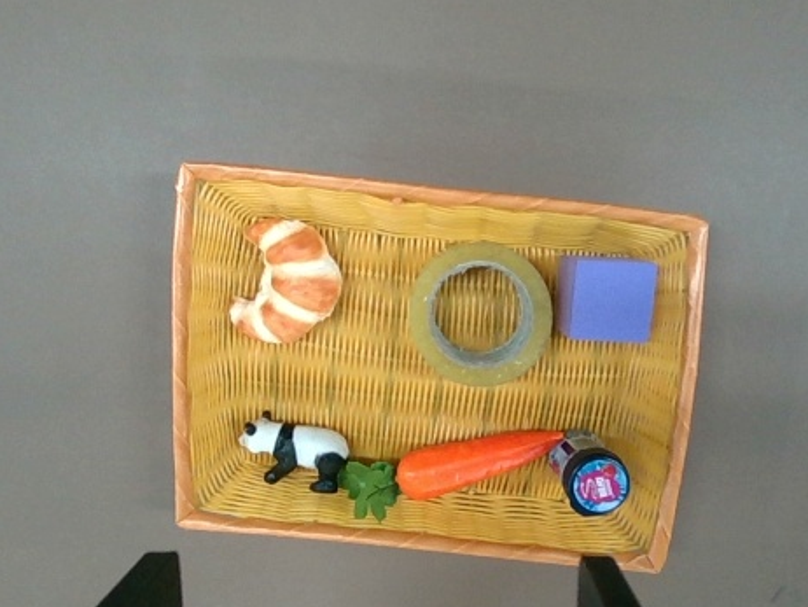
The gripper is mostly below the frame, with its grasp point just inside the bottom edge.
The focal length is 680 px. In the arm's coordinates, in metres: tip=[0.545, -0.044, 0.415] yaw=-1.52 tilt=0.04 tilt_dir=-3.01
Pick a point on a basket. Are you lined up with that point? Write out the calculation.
Basket: pixel (355, 376)
Going straight down, the gripper lands at: (408, 352)
Offset right in the image ≈ -0.045 m
Offset up in the image ≈ -0.021 m
Image right, in the arm's axes = (cos(yaw), sin(yaw)) = (cos(-1.52), sin(-1.52)) = (0.051, -0.999)
Image up, in the arm's axes = (-sin(yaw), cos(yaw)) = (0.999, 0.051)
Move = offset right × image right + offset up × image up = -0.045 × (0.051, -0.999) + (-0.021) × (0.999, 0.051) = (-0.023, 0.044) m
Target = tip + move = (0.545, -0.044) + (-0.023, 0.044) = (0.522, 0.000) m
Length of the move = √((-0.023)² + 0.044²) = 0.050 m
Lined up (within 0.02 m)? 0.050 ≥ 0.02, so no
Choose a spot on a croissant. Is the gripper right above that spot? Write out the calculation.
Croissant: pixel (301, 280)
Going straight down, the gripper lands at: (408, 352)
Offset right in the image ≈ -0.079 m
Offset up in the image ≈ 0.064 m
Image right, in the arm's axes = (cos(yaw), sin(yaw)) = (cos(-1.52), sin(-1.52)) = (0.051, -0.999)
Image up, in the arm's axes = (-sin(yaw), cos(yaw)) = (0.999, 0.051)
Move = offset right × image right + offset up × image up = -0.079 × (0.051, -0.999) + 0.064 × (0.999, 0.051) = (0.060, 0.082) m
Target = tip + move = (0.545, -0.044) + (0.060, 0.082) = (0.605, 0.038) m
Length of the move = √(0.060² + 0.082²) = 0.102 m
Lined up (within 0.02 m)? 0.102 ≥ 0.02, so no
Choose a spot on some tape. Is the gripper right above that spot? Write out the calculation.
Tape: pixel (488, 368)
Going straight down, the gripper lands at: (408, 352)
Offset right in the image ≈ 0.063 m
Offset up in the image ≈ -0.006 m
Image right, in the arm's axes = (cos(yaw), sin(yaw)) = (cos(-1.52), sin(-1.52)) = (0.051, -0.999)
Image up, in the arm's axes = (-sin(yaw), cos(yaw)) = (0.999, 0.051)
Move = offset right × image right + offset up × image up = 0.063 × (0.051, -0.999) + (-0.006) × (0.999, 0.051) = (-0.003, -0.063) m
Target = tip + move = (0.545, -0.044) + (-0.003, -0.063) = (0.542, -0.107) m
Length of the move = √((-0.003)² + (-0.063)²) = 0.063 m
Lined up (within 0.02 m)? 0.063 ≥ 0.02, so no
